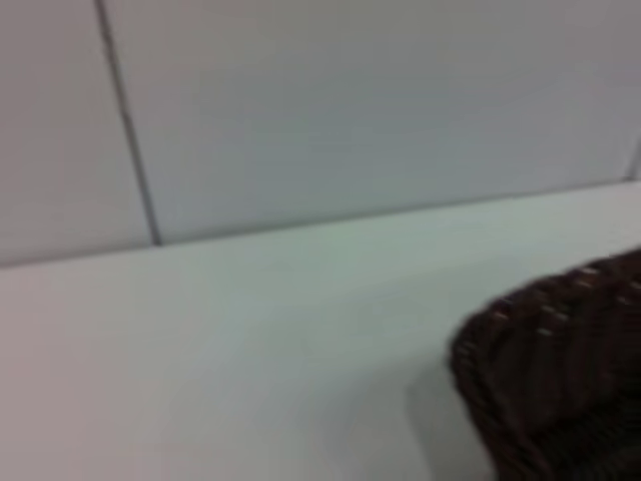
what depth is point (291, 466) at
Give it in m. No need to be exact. 0.39 m.
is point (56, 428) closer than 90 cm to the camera Yes.
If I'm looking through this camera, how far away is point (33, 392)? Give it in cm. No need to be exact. 43 cm.
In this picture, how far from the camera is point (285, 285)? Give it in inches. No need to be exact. 20 in.
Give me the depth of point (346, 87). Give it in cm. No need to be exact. 51 cm.
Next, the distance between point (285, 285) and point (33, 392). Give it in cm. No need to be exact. 20 cm.
